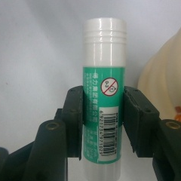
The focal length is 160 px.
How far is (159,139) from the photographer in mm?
66

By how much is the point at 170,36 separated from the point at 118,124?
5.63 inches

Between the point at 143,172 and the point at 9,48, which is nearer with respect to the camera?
the point at 143,172

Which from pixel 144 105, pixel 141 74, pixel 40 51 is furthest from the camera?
pixel 40 51

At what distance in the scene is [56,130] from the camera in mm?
65

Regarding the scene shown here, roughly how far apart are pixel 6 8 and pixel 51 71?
0.099m

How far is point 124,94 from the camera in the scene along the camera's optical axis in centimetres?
9.5

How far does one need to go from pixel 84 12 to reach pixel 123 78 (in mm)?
134

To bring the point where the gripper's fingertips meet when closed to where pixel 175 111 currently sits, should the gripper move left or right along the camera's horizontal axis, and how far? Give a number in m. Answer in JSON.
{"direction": "right", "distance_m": 0.042}

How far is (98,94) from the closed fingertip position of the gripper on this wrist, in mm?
24

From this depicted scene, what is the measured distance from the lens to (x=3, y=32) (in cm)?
19.2

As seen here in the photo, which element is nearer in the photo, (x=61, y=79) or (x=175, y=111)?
(x=175, y=111)

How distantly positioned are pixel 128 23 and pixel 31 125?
158 millimetres

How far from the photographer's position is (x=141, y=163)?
16.5 cm

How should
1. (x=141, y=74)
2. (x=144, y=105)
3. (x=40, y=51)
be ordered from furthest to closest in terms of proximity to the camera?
(x=40, y=51)
(x=141, y=74)
(x=144, y=105)

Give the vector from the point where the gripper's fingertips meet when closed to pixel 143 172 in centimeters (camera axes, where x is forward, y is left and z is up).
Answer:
(5.1, -4.6, -7.5)

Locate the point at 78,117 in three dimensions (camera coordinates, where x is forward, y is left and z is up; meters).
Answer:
(0.071, 0.005, -0.012)

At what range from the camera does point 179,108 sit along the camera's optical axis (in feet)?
0.293

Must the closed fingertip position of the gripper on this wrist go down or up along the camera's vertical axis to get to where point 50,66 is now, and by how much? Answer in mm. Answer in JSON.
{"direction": "up", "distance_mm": 33}

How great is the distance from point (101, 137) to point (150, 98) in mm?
58

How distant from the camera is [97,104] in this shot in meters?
0.090

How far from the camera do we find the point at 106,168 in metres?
0.093

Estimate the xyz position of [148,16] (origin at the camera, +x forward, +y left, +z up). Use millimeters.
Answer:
(190, -67, 86)

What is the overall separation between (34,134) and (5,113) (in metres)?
0.040

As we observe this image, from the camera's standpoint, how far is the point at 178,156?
0.168 ft

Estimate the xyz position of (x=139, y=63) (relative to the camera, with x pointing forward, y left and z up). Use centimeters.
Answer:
(18.1, -5.4, 3.0)

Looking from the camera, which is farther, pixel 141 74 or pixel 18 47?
pixel 18 47
